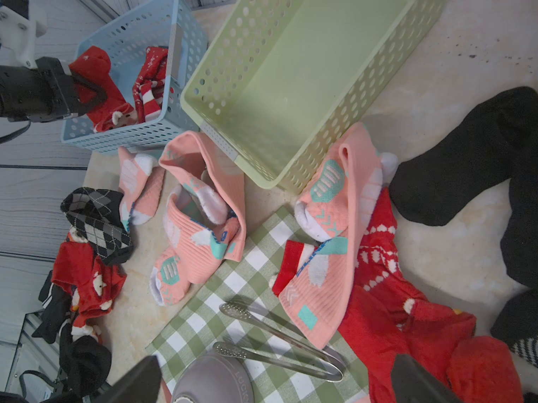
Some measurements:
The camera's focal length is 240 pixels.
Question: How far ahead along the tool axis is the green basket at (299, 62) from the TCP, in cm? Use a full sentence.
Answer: To be level with the green basket at (299, 62), the gripper must still advance 34.8 centimetres.

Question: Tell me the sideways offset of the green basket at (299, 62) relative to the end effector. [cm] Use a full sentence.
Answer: The lateral move that lines the hand up with the green basket at (299, 62) is 2.9 centimetres right.

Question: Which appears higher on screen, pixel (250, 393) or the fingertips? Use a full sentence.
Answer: The fingertips are higher in the shot.

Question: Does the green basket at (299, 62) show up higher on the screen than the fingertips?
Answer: Yes.

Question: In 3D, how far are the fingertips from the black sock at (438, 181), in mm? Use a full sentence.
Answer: The distance separating the black sock at (438, 181) from the fingertips is 250 millimetres.

